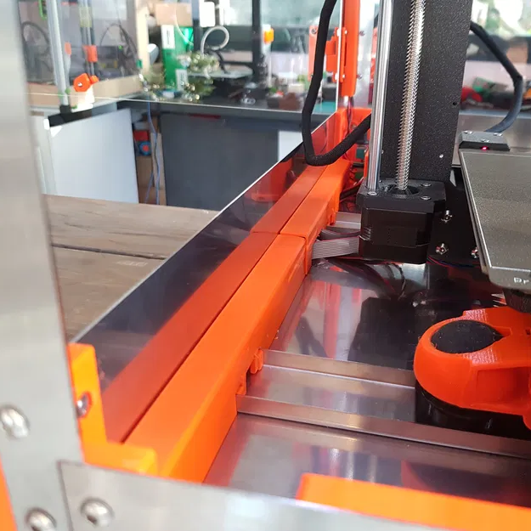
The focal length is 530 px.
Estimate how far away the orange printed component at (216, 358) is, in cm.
28.1
